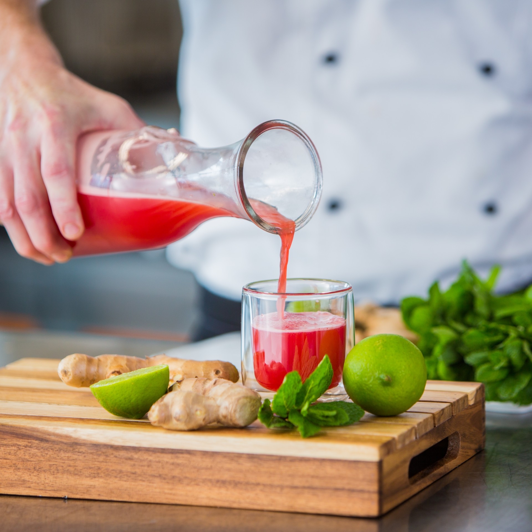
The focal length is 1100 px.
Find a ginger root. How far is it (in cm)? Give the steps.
Position in the image: (124, 364)
Opposite edges: (57, 368), (236, 368)
Apparent size = 236 - 57 = 179 px
Actual size: about 13.1 cm
Distance from the camera = focal length * actual size / apparent size = 1100 * 13.1 / 179 = 80.5 cm
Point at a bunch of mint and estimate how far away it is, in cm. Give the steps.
Position in the image: (303, 407)
Opposite edges: (260, 407), (357, 405)
Apparent size = sqrt((357 - 260)^2 + (407 - 405)^2) = 97 px
Actual size: about 6.3 cm
Distance from the camera = focal length * actual size / apparent size = 1100 * 6.3 / 97 = 71.4 cm
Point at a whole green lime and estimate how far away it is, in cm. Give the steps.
Position in the image: (385, 374)
Opposite edges: (344, 367), (426, 382)
Apparent size = sqrt((426 - 344)^2 + (382 - 367)^2) = 83 px
Actual size: about 5.5 cm
Distance from the camera = focal length * actual size / apparent size = 1100 * 5.5 / 83 = 72.9 cm
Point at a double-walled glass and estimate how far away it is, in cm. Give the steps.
Position in the image: (294, 331)
Opposite edges: (242, 359), (352, 299)
Apparent size = sqrt((352 - 242)^2 + (359 - 299)^2) = 125 px
Actual size: about 8.8 cm
Distance from the camera = focal length * actual size / apparent size = 1100 * 8.8 / 125 = 77.4 cm
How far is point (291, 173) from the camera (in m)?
0.806
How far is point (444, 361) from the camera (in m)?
0.871
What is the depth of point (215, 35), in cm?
120.5
